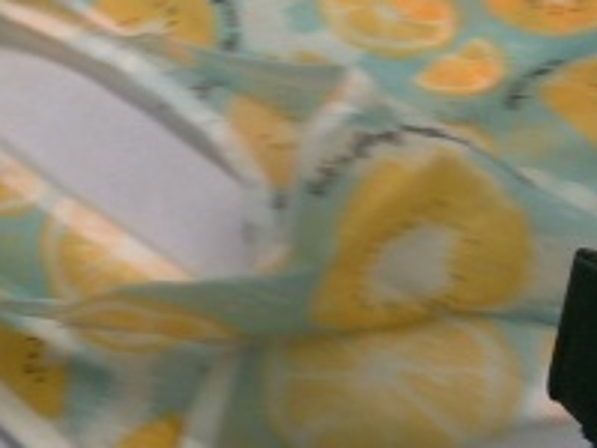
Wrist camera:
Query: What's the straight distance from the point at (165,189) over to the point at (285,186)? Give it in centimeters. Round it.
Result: About 4 cm, straight-line.
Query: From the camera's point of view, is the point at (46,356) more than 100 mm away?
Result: yep
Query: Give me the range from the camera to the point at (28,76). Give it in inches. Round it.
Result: Its depth is about 8 in.
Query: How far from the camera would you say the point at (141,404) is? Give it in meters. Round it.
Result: It's roughly 0.15 m from the lens.
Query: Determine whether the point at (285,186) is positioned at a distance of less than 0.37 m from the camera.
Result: yep
